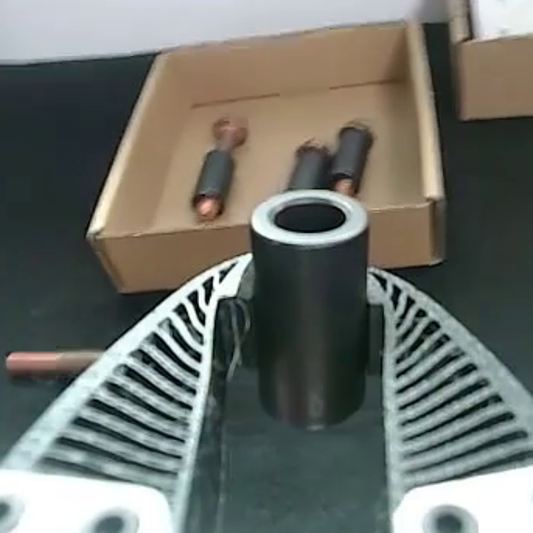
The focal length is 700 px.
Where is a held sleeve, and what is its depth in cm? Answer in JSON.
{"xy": [310, 327], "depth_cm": 11.5}
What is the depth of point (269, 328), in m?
0.119
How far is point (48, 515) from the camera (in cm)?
7.3
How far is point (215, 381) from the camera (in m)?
0.101
